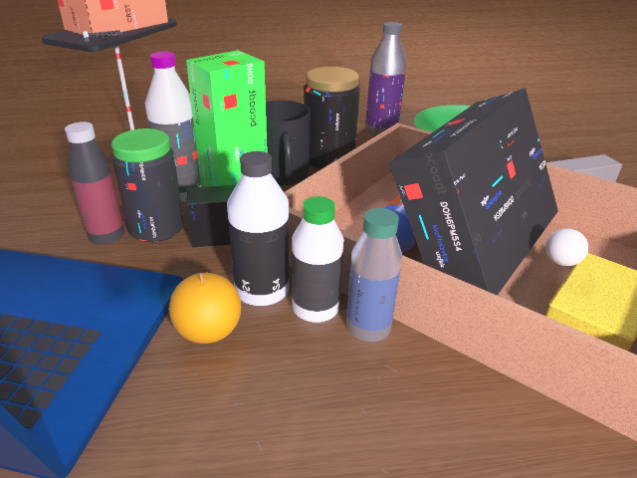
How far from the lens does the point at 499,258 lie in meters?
0.530

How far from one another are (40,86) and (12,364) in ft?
2.882

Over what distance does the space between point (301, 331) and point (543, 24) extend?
1555 millimetres

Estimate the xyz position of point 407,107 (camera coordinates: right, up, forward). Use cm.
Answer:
(17.9, 26.7, 103.8)

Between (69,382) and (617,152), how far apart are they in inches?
34.94

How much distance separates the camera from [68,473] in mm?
377

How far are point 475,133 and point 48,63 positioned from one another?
1175 millimetres

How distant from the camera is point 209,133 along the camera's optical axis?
0.638m

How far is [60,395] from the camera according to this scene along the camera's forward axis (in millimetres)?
424

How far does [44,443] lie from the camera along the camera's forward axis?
38.7cm

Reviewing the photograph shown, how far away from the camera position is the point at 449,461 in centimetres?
40.6

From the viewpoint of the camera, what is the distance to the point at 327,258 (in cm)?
48.1

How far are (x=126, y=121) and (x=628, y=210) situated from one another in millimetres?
826

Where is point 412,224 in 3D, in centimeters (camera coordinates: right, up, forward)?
(9.6, 1.5, 52.7)

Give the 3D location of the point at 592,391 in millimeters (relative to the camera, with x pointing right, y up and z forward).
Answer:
(225, -126, 432)

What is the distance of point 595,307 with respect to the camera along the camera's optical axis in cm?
49.5

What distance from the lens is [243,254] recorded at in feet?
1.665

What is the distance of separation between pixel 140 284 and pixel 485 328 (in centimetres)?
35.7
